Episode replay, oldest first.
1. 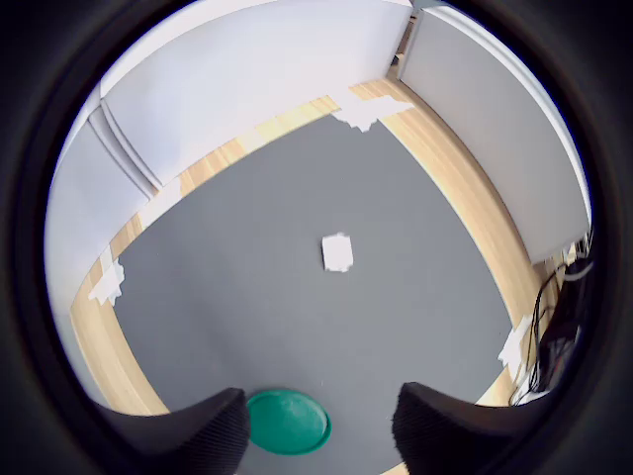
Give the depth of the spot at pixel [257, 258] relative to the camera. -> 9.7 inches
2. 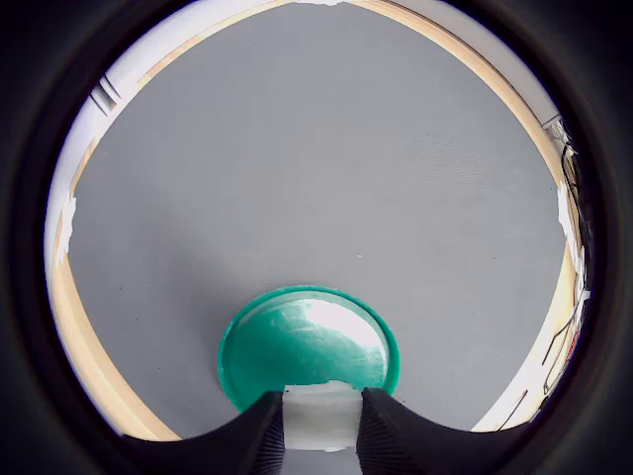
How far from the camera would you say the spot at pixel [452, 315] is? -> 5.0 inches
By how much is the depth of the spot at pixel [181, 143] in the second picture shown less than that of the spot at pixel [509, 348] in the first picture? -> 4.2 inches
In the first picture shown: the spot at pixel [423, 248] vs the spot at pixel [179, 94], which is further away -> The spot at pixel [423, 248]
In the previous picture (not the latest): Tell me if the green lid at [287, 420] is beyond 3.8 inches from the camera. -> Yes
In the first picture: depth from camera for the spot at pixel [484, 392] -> 8.7 inches
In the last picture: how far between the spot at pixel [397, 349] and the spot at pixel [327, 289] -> 1.7 inches
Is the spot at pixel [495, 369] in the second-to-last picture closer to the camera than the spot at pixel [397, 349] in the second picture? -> No
